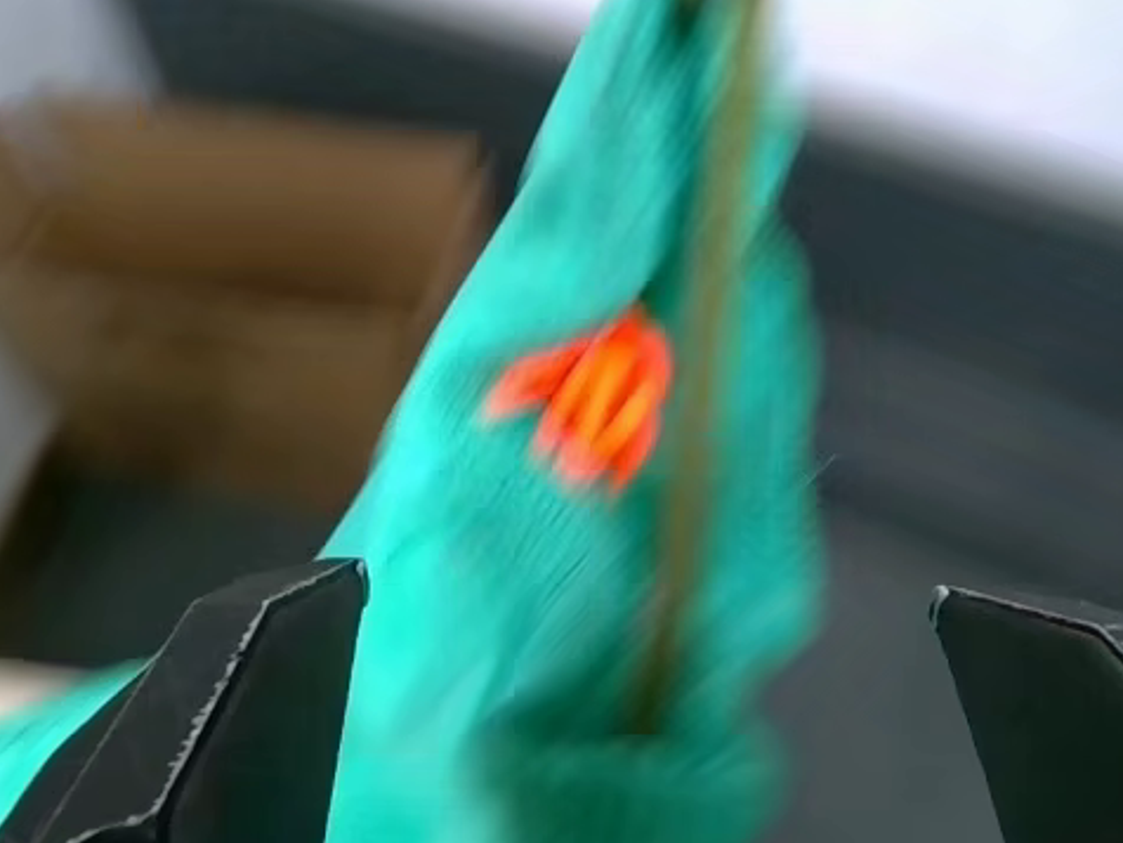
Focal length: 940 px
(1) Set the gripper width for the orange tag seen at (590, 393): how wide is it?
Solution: Around 2.4 centimetres
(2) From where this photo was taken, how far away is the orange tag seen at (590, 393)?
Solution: Around 12.7 centimetres
